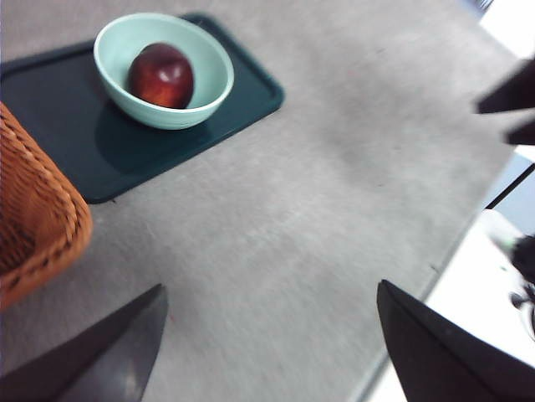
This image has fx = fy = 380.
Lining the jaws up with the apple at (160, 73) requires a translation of 100 millimetres to the left and 59 millimetres up.
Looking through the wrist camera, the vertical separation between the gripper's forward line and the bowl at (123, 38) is 90 millimetres up.
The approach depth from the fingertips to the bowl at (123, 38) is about 290 millimetres.
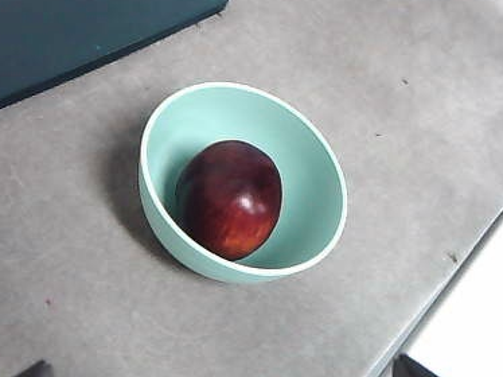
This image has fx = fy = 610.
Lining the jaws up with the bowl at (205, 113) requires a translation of 13 millimetres to the left and 8 millimetres up.
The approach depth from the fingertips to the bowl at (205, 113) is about 260 millimetres.
